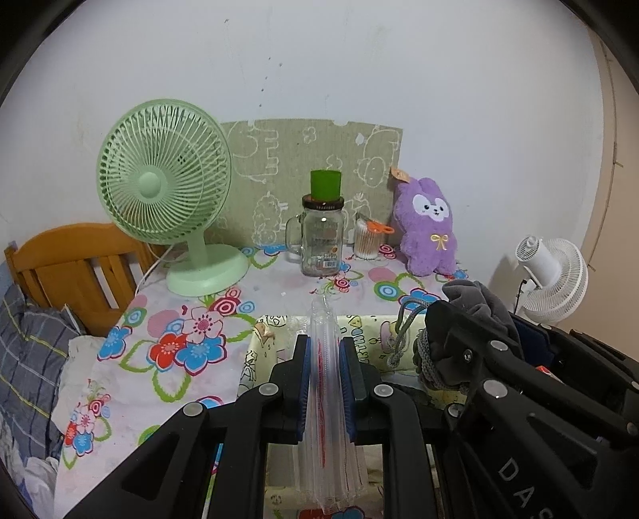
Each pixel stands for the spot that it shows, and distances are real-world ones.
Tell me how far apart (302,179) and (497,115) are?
56.3 cm

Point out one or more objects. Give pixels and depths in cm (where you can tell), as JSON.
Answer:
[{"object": "yellow printed fabric bin", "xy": [360, 325], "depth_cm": 22.2}, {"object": "cotton swab pot", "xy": [367, 239], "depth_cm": 49.7}, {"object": "grey drawstring", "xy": [400, 334]}, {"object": "green fan", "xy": [168, 191], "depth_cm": 25.5}]

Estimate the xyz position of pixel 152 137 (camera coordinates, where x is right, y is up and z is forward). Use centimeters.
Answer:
(-21.0, 17.5, 21.2)

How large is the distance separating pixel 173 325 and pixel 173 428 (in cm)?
33.3

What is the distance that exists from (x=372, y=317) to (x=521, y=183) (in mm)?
734

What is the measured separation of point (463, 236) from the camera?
2.027 ft

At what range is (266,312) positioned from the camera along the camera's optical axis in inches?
14.60

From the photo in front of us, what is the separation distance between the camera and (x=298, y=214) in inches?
21.12

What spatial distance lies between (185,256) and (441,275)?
21.53 inches

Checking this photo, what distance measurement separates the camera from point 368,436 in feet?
0.212

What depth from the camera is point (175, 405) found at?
221mm

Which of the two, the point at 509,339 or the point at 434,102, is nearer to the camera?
the point at 509,339

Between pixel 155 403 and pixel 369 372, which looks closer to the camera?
pixel 369 372

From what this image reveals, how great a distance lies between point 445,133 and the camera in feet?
1.493

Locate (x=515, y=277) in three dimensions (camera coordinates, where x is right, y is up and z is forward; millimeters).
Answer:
(757, 6, 743)

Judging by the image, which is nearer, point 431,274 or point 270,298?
point 270,298

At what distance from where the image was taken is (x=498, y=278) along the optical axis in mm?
727

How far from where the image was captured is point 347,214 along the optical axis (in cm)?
55.0
